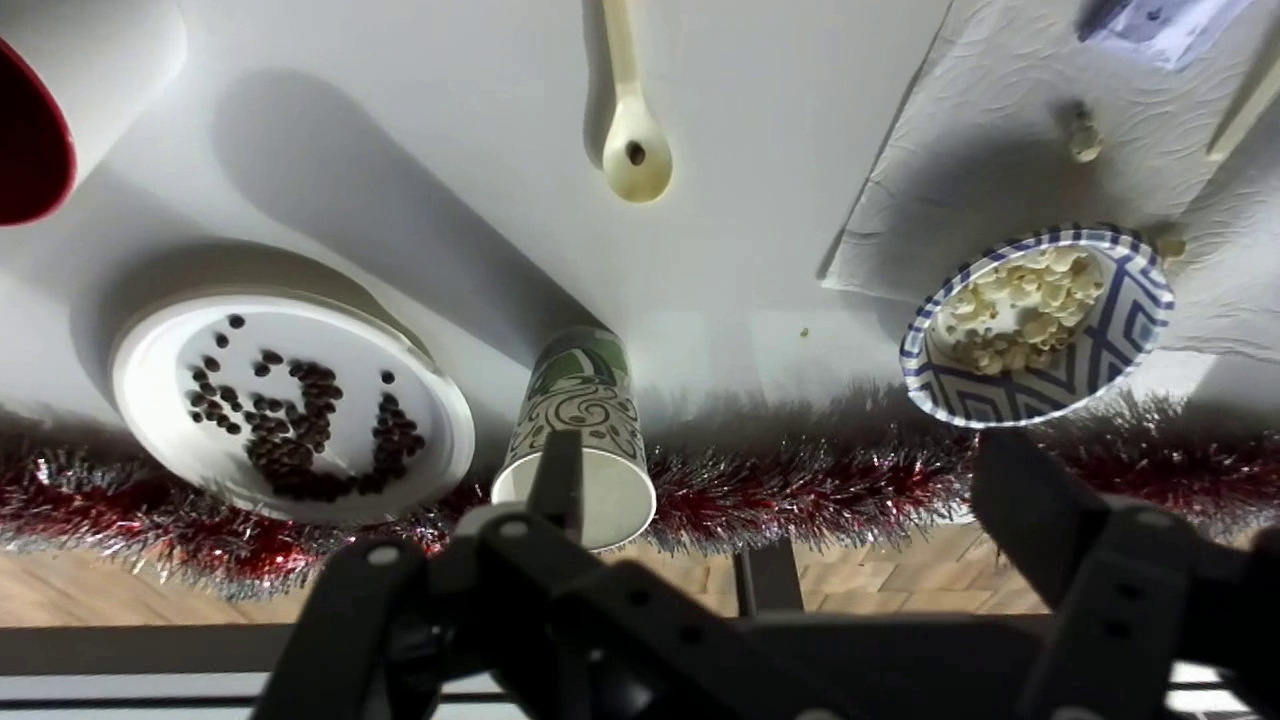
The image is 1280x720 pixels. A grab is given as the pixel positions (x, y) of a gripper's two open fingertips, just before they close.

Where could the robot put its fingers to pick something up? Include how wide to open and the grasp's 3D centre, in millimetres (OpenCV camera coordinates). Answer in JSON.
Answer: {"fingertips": [[998, 322], [1077, 189]], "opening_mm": 90, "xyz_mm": [223, -58, 417]}

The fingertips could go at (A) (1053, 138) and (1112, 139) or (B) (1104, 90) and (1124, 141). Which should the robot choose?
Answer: A

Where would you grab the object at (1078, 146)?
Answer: [[1049, 165], [1114, 108]]

